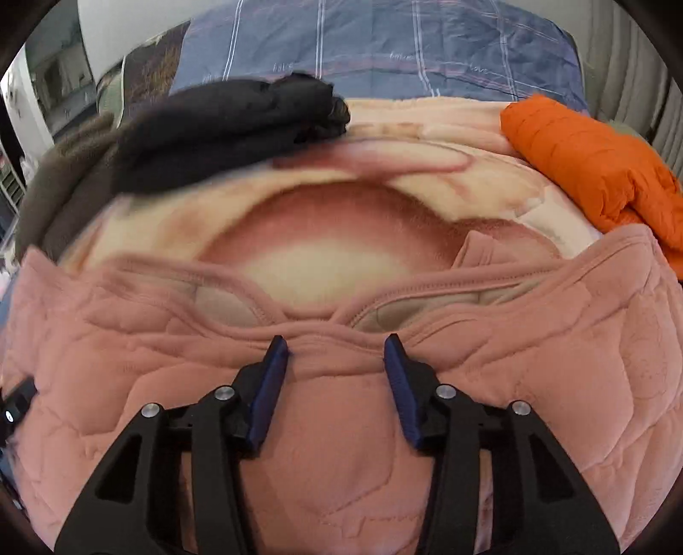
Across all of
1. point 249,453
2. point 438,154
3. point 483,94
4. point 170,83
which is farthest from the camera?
point 170,83

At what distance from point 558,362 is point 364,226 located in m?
0.126

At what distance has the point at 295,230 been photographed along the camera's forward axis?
14.9 cm

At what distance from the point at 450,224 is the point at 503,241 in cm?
3.5

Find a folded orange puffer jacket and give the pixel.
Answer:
(598, 171)

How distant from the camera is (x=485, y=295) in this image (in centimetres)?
12.0

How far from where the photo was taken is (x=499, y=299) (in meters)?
0.119

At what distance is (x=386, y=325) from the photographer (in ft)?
0.394

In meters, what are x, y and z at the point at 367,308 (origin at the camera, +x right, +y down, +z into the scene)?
(0.013, 0.014, 0.122)

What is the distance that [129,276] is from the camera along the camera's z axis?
0.453ft

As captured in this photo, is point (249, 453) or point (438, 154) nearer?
point (249, 453)

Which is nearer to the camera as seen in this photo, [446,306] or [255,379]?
[255,379]

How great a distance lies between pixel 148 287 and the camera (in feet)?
0.440

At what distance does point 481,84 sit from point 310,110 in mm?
705

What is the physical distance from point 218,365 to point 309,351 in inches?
1.70

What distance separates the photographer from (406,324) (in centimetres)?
11.9

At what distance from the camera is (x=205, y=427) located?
5.8cm

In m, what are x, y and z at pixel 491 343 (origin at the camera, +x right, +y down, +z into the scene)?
(0.068, 0.030, 0.101)
